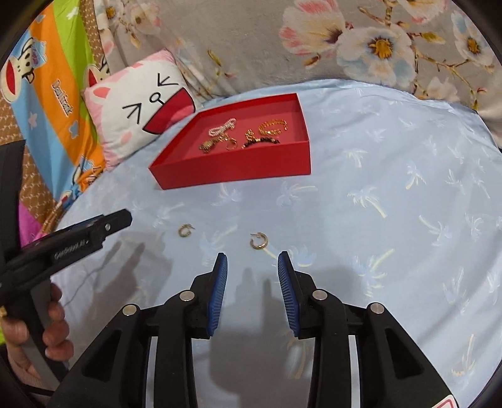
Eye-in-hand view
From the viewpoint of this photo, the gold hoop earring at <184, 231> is 9.0 inches away.
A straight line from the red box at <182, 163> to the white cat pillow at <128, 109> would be 15.3 inches long.
